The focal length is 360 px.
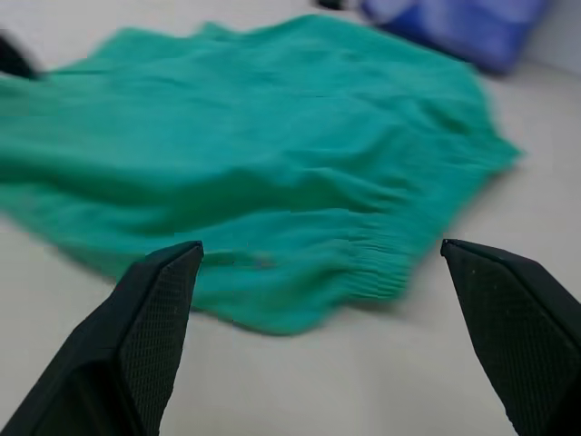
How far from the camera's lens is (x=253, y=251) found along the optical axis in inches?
7.20

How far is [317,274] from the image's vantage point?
174 millimetres

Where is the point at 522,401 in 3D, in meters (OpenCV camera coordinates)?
(0.045, 0.035, 0.068)

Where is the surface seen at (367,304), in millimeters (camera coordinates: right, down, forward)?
(40, 43, 178)

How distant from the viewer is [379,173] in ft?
0.764

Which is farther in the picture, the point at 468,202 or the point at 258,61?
the point at 258,61

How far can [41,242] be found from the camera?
0.181 meters

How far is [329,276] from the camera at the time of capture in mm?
176

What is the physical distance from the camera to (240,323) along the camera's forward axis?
16.1cm

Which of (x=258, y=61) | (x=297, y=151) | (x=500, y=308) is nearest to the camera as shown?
(x=500, y=308)

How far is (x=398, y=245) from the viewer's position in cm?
19.6

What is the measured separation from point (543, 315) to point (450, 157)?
22.8 cm

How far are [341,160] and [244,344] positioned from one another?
0.413ft

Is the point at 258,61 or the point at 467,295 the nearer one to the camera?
the point at 467,295

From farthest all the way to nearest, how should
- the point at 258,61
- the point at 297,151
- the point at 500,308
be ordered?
the point at 258,61, the point at 297,151, the point at 500,308

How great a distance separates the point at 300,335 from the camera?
0.161 metres

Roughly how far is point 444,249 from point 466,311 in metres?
0.019

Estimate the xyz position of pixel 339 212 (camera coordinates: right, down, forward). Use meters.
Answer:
(0.030, -0.003, 0.205)

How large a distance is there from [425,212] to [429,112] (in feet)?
0.358

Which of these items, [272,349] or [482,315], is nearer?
[482,315]

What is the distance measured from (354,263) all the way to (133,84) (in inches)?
9.20

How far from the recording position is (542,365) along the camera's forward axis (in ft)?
0.207
